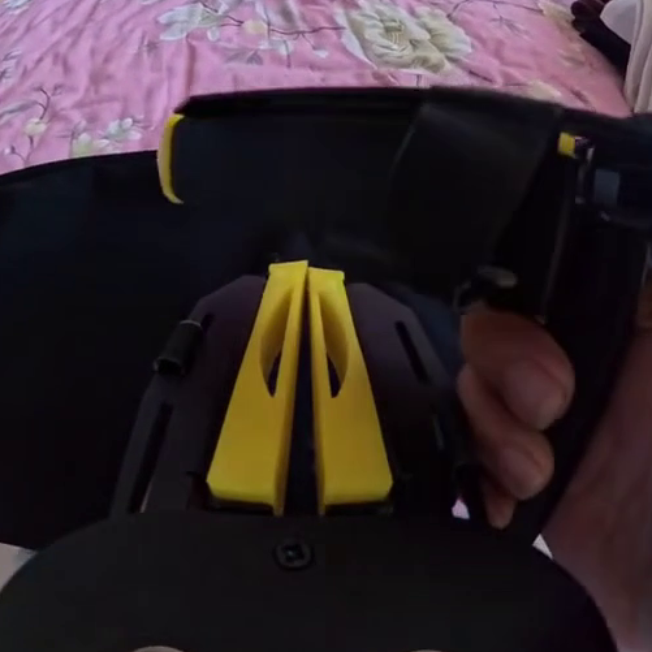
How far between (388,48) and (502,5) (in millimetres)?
374

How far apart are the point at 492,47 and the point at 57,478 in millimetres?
805

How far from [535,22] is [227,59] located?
0.647 metres

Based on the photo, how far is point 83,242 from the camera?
0.285 m

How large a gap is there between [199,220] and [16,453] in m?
0.268

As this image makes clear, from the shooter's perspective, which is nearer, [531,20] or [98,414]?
[98,414]

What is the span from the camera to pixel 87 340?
271 millimetres

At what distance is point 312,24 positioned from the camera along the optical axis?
45.5cm

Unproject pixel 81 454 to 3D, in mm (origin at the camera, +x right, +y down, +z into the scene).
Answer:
(-194, 111, 249)

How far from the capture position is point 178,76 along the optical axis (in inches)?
15.36

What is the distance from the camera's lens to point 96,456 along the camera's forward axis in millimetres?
253

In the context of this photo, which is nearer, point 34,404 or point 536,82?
point 34,404

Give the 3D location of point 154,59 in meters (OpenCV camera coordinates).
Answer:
(-0.249, -0.374, 0.395)

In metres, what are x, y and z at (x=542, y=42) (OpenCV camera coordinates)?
(0.430, -0.521, 0.489)

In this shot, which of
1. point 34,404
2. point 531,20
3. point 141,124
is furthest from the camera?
point 531,20

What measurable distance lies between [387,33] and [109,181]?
0.482m

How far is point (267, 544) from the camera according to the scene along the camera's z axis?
52 mm

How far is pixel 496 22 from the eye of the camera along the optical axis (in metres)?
0.488

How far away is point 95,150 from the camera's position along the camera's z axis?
0.333 m

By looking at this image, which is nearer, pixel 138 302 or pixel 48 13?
pixel 138 302

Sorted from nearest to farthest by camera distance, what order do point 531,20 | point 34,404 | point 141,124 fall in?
1. point 34,404
2. point 141,124
3. point 531,20

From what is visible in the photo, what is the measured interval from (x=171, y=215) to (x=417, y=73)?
389 millimetres

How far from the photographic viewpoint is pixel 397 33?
1.506 ft
